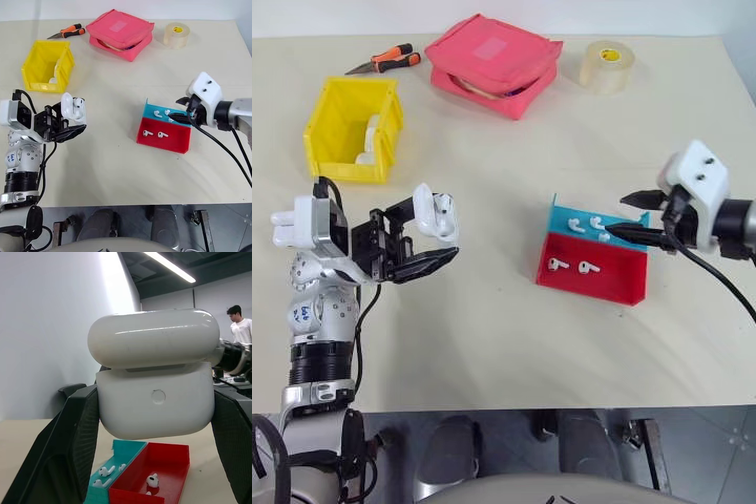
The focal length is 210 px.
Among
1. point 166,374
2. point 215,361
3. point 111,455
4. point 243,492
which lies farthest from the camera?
point 111,455

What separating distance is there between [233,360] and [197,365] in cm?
32.6

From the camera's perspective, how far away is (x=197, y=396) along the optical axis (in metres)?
0.084

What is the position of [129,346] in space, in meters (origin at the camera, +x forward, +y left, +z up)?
(0.077, -0.001, 0.012)

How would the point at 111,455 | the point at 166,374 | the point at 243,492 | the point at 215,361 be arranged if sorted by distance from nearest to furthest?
the point at 243,492 → the point at 166,374 → the point at 215,361 → the point at 111,455

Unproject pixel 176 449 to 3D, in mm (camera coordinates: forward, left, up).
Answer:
(391, -98, -138)

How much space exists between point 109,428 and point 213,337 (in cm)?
5.8

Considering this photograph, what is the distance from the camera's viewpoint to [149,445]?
411 millimetres

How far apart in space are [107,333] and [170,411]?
0.133ft

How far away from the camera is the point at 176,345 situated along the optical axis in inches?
3.00

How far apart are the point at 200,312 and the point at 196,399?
0.035 meters

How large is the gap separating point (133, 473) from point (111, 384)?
0.314m

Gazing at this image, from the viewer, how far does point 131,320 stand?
0.078 meters

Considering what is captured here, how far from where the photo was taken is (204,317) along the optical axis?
0.077 metres

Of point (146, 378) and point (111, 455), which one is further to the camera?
point (111, 455)

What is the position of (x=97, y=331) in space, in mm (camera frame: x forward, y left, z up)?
(79, 11, 17)

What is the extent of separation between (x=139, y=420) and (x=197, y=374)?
0.031 metres

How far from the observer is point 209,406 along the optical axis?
8.5cm

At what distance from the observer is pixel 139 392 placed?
0.283 feet

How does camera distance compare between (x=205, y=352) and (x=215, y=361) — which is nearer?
(x=205, y=352)

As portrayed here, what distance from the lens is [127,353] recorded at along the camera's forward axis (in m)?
0.078

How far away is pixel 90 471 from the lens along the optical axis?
7.8 centimetres

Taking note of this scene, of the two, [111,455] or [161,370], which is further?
[111,455]
